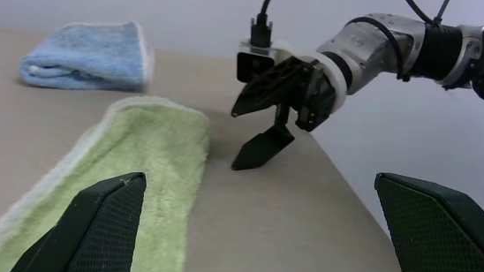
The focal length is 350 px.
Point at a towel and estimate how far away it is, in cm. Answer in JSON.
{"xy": [81, 56], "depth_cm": 38.0}
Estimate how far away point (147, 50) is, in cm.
42.0
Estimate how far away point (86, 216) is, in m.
0.070
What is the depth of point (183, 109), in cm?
33.4
